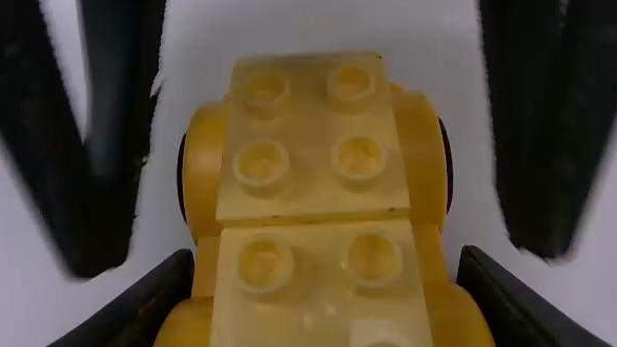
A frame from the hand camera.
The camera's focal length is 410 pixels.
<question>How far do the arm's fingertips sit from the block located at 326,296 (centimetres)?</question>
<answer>4.0 centimetres.</answer>
